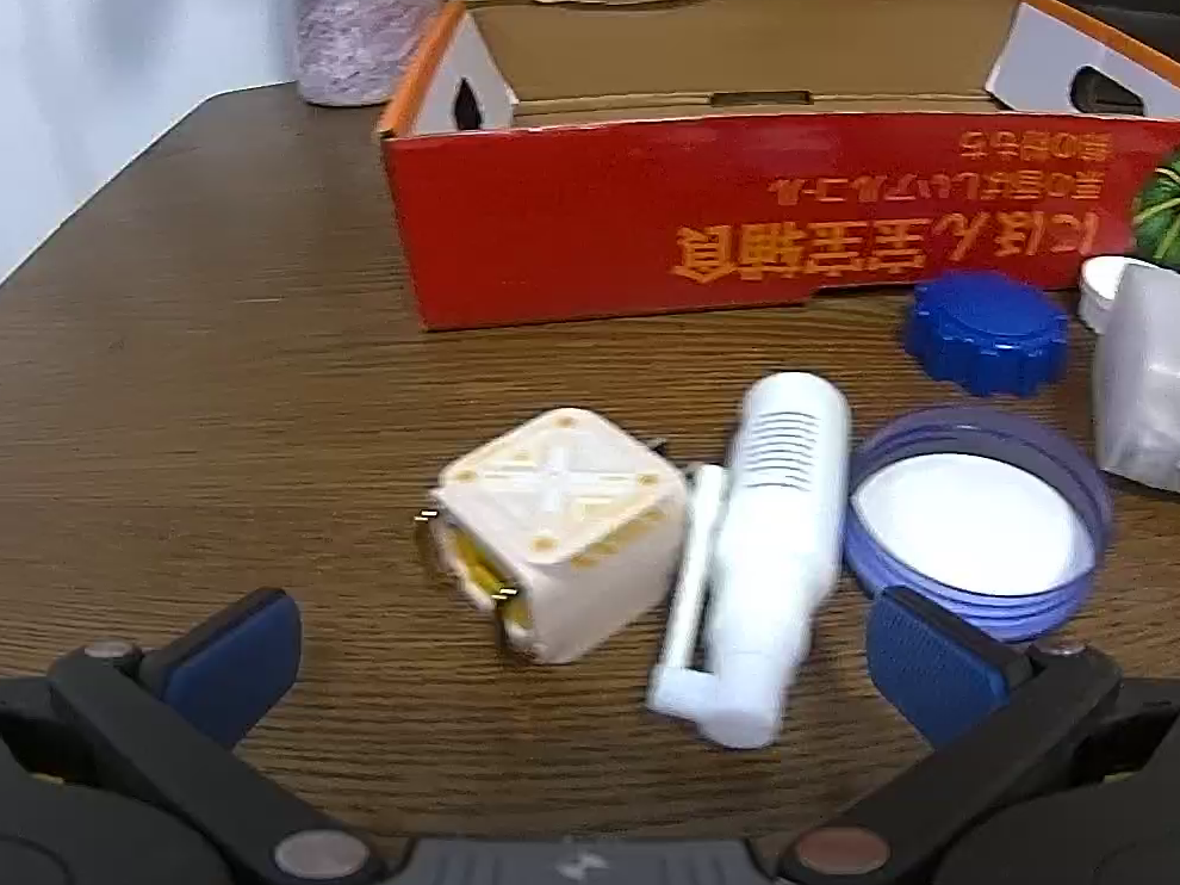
If I want to set a napkin beside the blue-rimmed lid on the side away from the white spray bottle at pixel 770,534, which side of the blue-rimmed lid is that in the image, left or right?

right

For the cream cube at pixel 556,523 to have a smaller x coordinate than the blue-rimmed lid, which way must the x-axis increase across the image: right or left?

right

Which way should the open red cardboard box at pixel 818,224 slide to reach the nearer side edge of the photo, left or right?

right

